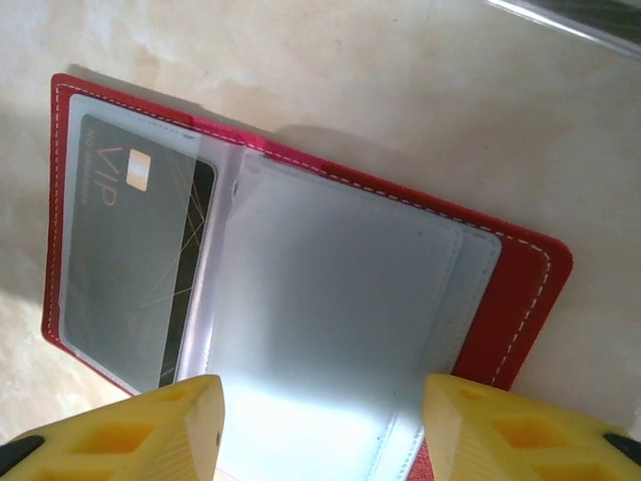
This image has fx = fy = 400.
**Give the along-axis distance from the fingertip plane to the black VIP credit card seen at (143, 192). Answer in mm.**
50 millimetres

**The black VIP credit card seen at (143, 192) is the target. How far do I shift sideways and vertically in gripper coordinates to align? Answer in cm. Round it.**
left 6 centimetres / up 3 centimetres

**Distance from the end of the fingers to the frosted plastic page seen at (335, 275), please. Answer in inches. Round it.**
1 inch

